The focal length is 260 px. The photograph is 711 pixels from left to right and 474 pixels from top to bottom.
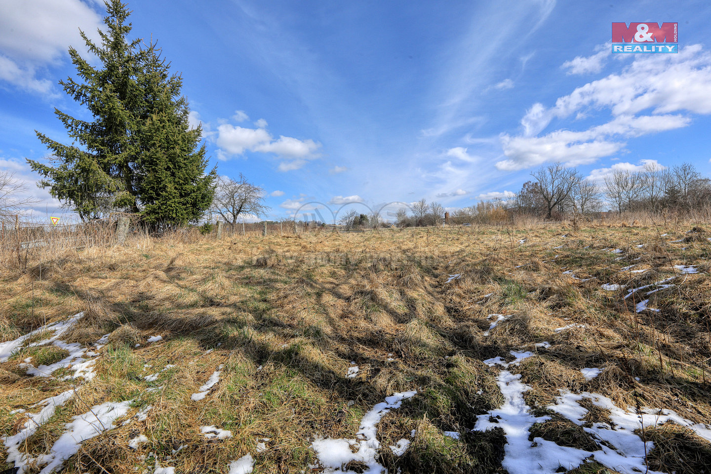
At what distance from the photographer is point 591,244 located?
7.31m

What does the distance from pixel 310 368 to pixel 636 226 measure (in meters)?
16.7

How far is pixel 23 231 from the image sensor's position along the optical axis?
7.92 meters

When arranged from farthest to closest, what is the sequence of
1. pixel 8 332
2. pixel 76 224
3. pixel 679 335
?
pixel 76 224 > pixel 8 332 > pixel 679 335

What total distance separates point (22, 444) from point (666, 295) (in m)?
6.79

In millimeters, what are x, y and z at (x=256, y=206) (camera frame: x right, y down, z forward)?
(-8538, -2675, 22625)

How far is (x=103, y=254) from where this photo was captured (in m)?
8.35

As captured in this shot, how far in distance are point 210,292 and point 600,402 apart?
5.89 metres

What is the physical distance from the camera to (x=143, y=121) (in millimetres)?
13047

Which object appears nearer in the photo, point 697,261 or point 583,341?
point 583,341

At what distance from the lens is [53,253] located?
7.86 metres

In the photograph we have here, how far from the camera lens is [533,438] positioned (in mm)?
1934

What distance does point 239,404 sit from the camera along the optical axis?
2369mm

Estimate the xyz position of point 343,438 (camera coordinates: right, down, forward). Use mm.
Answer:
(-96, 1606, 2078)

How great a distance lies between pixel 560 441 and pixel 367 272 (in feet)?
16.3

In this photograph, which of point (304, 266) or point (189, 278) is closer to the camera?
point (189, 278)

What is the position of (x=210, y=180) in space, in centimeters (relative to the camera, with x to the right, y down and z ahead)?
(-851, -329, 1534)

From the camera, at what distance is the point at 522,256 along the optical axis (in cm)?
723

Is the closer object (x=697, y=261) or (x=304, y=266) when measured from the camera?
(x=697, y=261)

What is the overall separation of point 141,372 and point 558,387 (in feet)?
13.8

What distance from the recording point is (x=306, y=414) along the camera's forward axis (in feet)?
7.58

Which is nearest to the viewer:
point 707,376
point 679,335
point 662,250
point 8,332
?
point 707,376

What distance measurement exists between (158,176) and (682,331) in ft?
56.1
